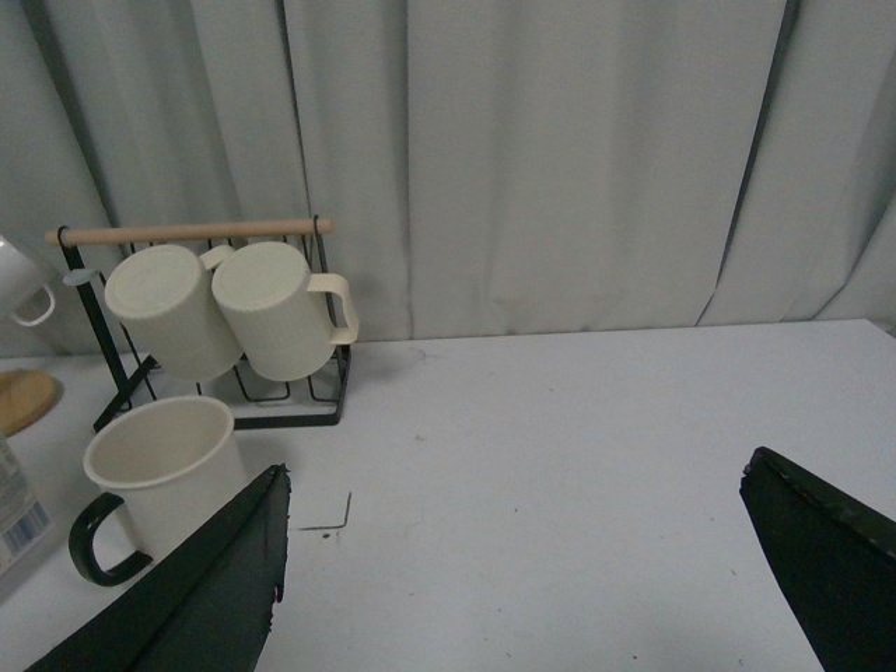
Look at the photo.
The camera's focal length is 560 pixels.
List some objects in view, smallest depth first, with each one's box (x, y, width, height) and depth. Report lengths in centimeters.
- clear plastic bottle: [0, 434, 49, 140], 35.4 cm
- white mug: [105, 245, 137, 137], 42.1 cm
- white mug: [211, 242, 147, 139], 42.3 cm
- white mug: [69, 396, 180, 189], 42.5 cm
- white mug: [0, 237, 56, 91], 49.2 cm
- gray curtain: [0, 0, 896, 340], 52.2 cm
- black dish rack: [46, 216, 305, 215], 54.6 cm
- round wooden coaster: [0, 370, 57, 67], 56.1 cm

